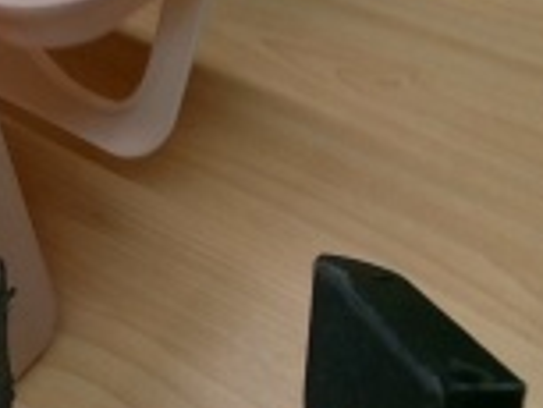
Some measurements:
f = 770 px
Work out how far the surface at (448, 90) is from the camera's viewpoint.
Looks like 35cm.
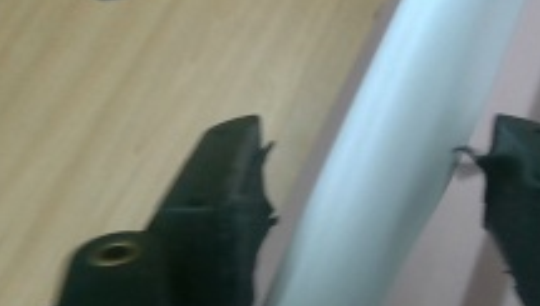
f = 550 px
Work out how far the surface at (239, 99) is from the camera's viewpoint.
Looks like 38cm.
